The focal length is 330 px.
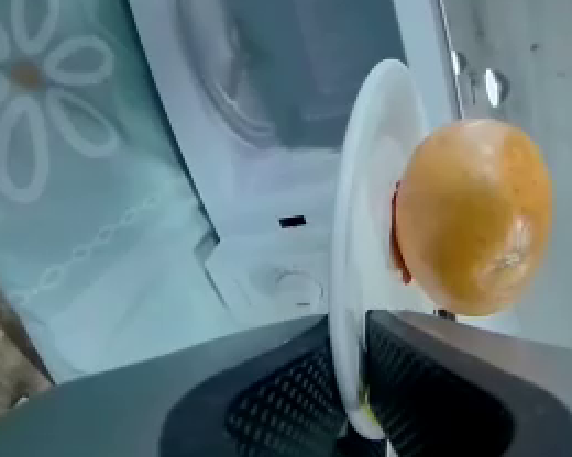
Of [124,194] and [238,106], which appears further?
[238,106]

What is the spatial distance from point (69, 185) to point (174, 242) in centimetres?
10.9

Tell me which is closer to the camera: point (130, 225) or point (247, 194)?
point (130, 225)

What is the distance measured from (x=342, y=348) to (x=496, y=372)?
0.046m

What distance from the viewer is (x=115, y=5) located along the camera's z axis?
238 millimetres

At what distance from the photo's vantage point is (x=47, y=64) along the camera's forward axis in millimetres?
191

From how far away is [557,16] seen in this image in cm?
253.7

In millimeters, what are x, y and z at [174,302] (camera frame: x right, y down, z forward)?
(-97, 65, 294)

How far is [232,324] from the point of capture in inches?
14.37

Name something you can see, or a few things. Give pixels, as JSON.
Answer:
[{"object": "white microwave", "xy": [278, 16]}, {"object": "food", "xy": [474, 218]}, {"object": "plate", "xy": [364, 227]}]

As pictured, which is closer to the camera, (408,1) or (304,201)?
(408,1)

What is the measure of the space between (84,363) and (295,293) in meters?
0.167

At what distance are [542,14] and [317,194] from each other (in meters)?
4.753

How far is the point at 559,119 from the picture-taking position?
3312mm

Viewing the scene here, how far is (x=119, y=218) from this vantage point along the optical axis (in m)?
0.249

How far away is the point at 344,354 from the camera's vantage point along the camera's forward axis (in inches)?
4.05

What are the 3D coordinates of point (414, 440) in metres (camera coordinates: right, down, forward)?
(0.036, 0.066, 0.091)

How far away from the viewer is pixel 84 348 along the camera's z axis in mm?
209
